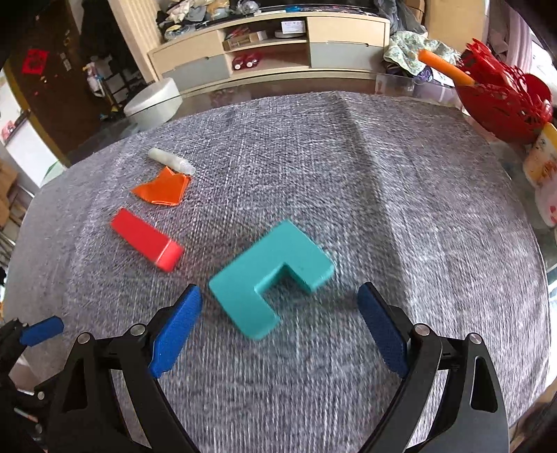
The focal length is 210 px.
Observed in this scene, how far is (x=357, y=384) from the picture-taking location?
0.090 meters

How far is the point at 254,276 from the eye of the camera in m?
0.110

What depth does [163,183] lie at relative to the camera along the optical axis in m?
0.161

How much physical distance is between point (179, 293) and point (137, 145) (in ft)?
0.784

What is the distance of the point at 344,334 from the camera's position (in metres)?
0.106

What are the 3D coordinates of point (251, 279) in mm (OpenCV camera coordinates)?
(-14, 27, 110)

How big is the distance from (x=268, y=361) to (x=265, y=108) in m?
0.250

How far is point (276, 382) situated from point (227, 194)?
0.139 metres

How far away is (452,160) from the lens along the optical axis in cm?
15.8

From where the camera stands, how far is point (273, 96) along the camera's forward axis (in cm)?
25.0

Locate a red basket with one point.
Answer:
(505, 101)

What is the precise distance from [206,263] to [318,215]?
84 millimetres

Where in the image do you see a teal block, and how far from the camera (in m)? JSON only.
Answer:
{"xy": [272, 275], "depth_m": 0.111}

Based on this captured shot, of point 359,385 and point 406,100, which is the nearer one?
point 359,385

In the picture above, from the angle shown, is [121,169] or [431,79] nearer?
[121,169]

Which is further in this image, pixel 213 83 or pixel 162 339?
pixel 213 83

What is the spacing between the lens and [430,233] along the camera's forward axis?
0.415 ft

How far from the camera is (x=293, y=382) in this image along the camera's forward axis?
96mm

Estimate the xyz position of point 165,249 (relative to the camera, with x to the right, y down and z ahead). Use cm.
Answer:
(-7.5, 1.4, 12.8)
